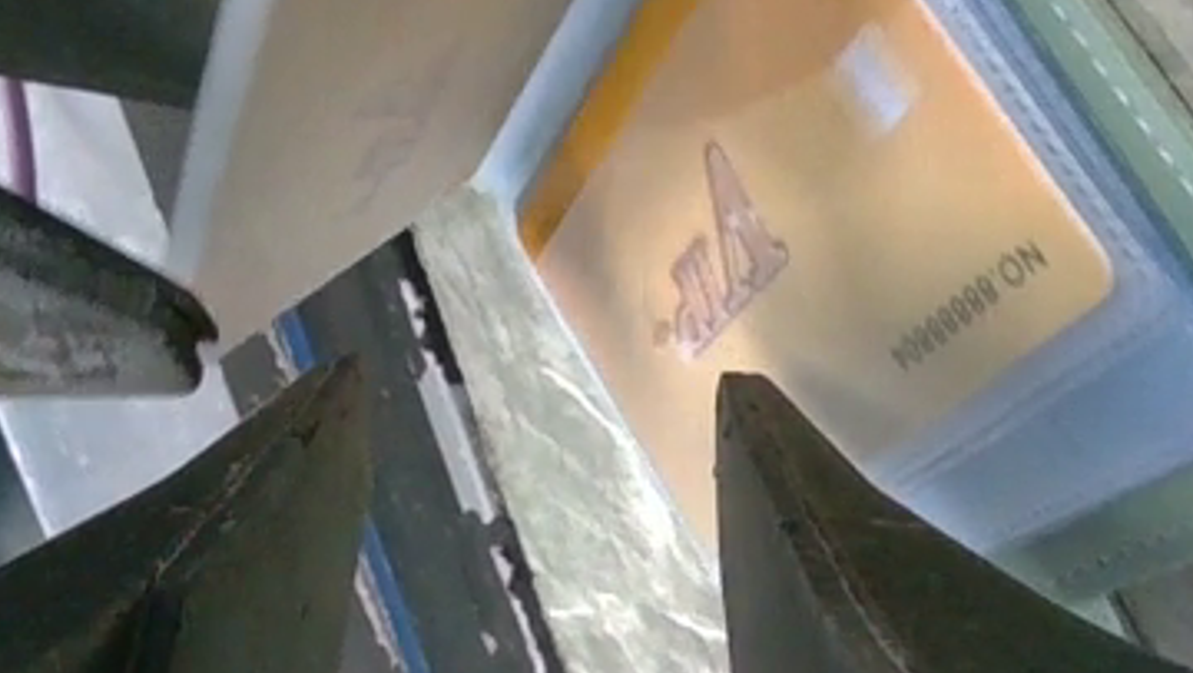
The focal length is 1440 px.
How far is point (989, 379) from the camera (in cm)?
13.7
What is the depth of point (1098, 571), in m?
0.147
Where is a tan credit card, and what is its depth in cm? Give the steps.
Location: (793, 220)
Opposite edges: (634, 21), (929, 425)
Span in pixels = sqrt((929 - 634)^2 + (425 - 21)^2) = 500 px
Actual span: about 5.4 cm
Distance = focal length * actual span / span in pixels = 1440 * 5.4 / 500 = 15.6 cm
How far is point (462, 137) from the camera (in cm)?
17.3
